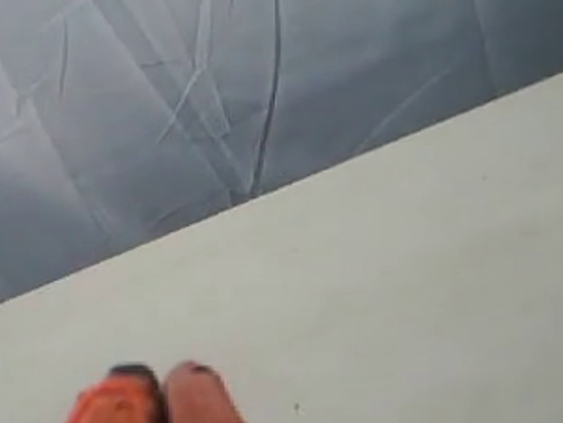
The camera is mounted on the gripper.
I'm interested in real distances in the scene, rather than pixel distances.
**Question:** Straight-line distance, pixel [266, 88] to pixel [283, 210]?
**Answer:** 16 cm.

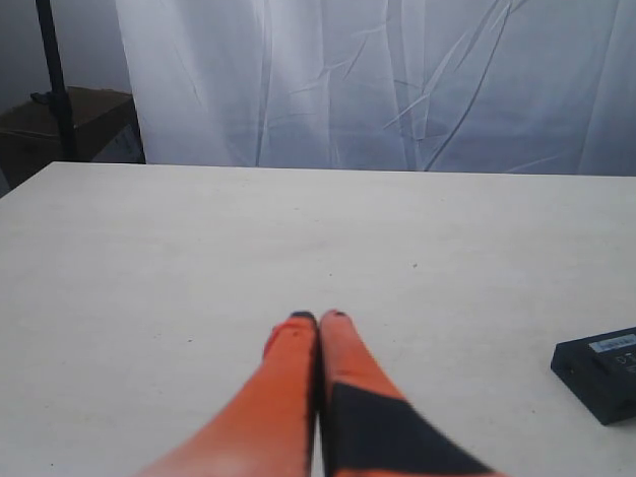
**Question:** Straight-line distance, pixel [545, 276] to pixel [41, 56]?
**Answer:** 84 cm.

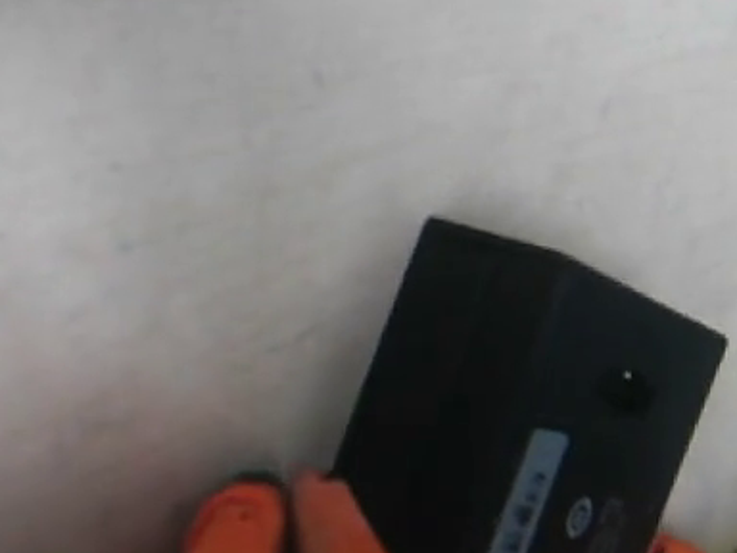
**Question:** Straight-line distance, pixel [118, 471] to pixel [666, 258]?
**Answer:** 12 cm.

